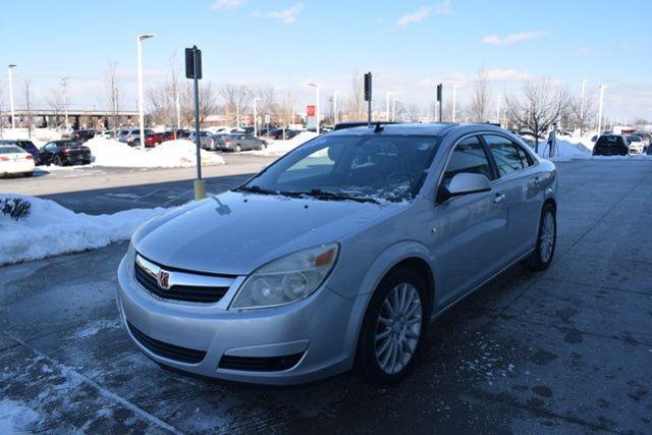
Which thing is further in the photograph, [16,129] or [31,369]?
[16,129]

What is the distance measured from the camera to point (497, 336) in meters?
4.15

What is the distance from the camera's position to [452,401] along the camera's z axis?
3229 millimetres

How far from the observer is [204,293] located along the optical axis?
2842 mm

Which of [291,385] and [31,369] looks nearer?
[291,385]

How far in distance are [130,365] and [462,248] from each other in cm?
247

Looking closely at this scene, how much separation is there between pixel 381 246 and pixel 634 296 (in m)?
3.21

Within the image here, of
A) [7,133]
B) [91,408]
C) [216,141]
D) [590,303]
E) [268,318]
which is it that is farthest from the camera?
[7,133]

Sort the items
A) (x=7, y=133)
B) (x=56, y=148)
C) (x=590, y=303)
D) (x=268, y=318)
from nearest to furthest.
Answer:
(x=268, y=318), (x=590, y=303), (x=56, y=148), (x=7, y=133)

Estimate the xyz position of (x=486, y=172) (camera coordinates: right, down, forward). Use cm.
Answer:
(133, -37, 454)

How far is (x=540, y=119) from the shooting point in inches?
1291

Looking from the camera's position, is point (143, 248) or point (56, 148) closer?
point (143, 248)

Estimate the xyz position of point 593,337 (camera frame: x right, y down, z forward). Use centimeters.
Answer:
(202, 91, 414)

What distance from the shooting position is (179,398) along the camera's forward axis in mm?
3328

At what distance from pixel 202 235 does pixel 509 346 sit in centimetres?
234

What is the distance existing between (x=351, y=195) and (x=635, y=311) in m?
2.80

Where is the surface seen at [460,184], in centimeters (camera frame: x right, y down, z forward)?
(91, -22, 369)

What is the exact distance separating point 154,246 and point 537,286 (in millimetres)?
3755

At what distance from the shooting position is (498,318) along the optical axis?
14.9 ft

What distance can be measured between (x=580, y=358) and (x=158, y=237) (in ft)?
9.67

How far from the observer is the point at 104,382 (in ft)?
11.6

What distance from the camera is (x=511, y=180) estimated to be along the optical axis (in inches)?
191

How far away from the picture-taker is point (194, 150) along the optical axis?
2889 centimetres
